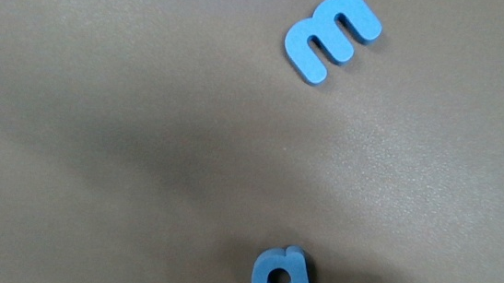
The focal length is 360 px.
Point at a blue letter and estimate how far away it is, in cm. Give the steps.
Position in the image: (346, 7)
Edge pixels: (294, 64), (367, 6)
Size in the image = √((367 − 294)² + (64 − 6)²) = 93 px
True size ≈ 3.7 cm
Depth = focal length × true size / size in the image = 360 × 3.7 / 93 = 14.3 cm
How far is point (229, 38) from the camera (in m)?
0.15
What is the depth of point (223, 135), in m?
0.15
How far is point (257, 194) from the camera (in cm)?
15.1
